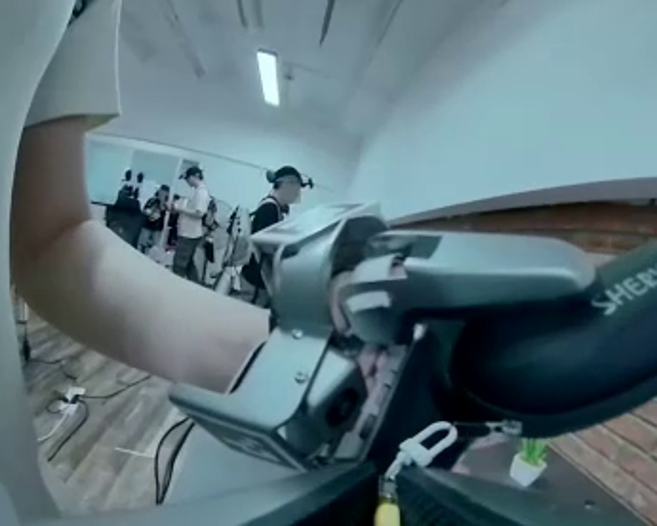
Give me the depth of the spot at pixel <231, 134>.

approx. 4.61 m

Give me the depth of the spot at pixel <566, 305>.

approx. 0.08 m

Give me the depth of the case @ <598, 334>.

approx. 0.07 m

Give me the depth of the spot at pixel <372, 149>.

approx. 3.61 m

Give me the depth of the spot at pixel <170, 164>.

approx. 4.66 m

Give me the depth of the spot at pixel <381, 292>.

approx. 0.12 m

